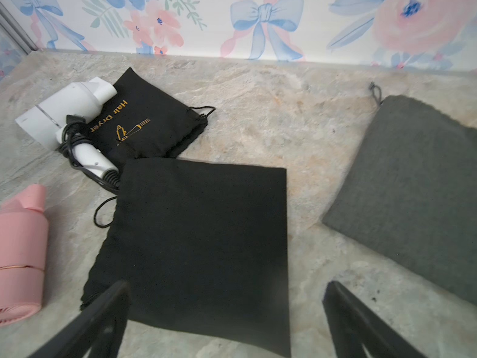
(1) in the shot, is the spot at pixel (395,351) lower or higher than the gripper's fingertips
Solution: The spot at pixel (395,351) is lower in the shot.
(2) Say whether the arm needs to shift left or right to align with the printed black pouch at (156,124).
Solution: Easy: left.
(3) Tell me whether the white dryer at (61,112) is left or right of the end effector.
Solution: Looks like left.
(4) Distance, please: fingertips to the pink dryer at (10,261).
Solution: The fingertips are 320 mm from the pink dryer at (10,261).
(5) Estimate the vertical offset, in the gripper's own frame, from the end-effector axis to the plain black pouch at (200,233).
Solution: The gripper's vertical error to the plain black pouch at (200,233), expressed in its own frame, is 110 mm down.
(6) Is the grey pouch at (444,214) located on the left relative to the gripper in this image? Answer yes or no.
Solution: No.
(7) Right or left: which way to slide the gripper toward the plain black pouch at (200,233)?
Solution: Left!
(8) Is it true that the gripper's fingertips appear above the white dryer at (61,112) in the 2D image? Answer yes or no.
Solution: No.
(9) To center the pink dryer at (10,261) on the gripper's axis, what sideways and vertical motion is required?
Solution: To line the gripper up with the pink dryer at (10,261) in its own frame, it should move 274 mm left and 115 mm down.
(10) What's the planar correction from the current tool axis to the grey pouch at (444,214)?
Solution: In gripper coordinates, pointing the fingers straight at the grey pouch at (444,214) calls for a shift of 282 mm right and 76 mm down.
